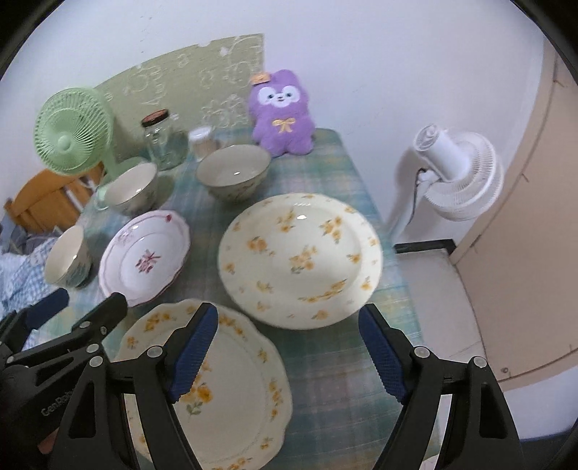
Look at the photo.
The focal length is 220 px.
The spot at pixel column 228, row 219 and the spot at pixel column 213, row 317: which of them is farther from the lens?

The spot at pixel column 228, row 219

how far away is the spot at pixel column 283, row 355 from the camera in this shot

0.23 m

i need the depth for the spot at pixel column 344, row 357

0.23 m

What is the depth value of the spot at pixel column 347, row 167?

0.43 m

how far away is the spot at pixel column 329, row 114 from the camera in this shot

0.52 m

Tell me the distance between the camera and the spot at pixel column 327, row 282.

0.27 m

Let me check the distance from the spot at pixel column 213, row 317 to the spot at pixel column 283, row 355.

0.15 m

